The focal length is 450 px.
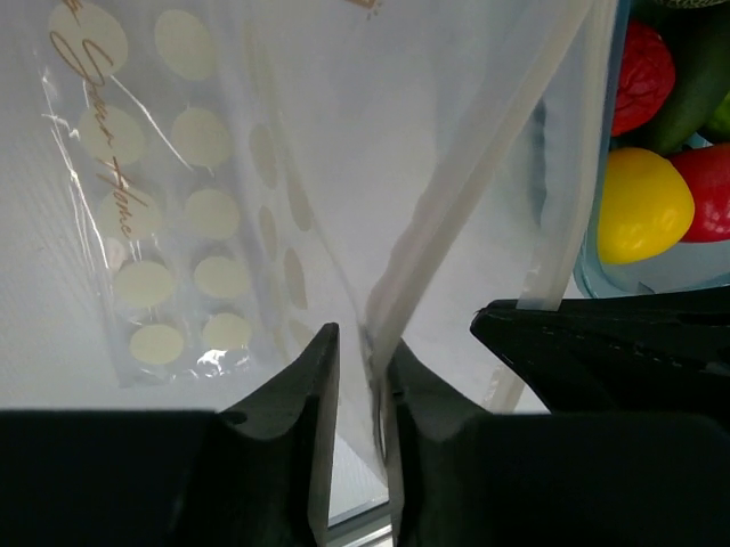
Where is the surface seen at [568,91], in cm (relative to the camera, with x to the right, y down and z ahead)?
(13.5, -12.5, 29.6)

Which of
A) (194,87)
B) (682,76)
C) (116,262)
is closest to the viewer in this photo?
(194,87)

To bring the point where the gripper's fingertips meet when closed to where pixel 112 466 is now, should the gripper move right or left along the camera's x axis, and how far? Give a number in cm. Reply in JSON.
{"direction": "left", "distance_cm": 1.6}

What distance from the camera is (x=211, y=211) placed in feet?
0.836

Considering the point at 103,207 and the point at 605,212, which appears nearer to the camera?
the point at 103,207

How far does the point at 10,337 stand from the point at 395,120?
0.255m

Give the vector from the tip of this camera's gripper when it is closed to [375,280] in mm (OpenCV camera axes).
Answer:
(8, -17, 166)

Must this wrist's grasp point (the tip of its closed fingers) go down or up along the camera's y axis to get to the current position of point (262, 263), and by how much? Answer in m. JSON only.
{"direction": "up", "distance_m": 0.028}

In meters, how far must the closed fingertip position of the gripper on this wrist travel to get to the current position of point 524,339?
0.057

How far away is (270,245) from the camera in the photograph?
277 mm

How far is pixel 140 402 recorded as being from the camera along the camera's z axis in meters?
0.288

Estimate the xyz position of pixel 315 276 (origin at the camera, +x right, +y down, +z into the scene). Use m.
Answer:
(-0.034, -0.001, 0.296)

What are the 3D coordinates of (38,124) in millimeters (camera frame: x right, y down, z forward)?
(-160, -75, 214)

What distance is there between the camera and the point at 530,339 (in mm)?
153

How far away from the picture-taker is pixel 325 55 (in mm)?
245

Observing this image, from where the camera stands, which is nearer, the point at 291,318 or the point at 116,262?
the point at 116,262

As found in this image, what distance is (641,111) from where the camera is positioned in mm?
263

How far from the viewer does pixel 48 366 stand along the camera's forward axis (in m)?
0.259

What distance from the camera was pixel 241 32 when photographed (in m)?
0.227

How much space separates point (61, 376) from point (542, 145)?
0.350m

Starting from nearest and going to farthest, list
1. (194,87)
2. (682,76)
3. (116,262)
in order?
(194,87), (116,262), (682,76)

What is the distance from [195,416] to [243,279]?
9.95 inches

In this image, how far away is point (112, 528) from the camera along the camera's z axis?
29mm

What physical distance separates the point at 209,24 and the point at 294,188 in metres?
0.094

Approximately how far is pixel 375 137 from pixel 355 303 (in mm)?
114

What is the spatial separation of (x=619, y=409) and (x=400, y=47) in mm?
220

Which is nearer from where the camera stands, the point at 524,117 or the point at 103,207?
the point at 103,207
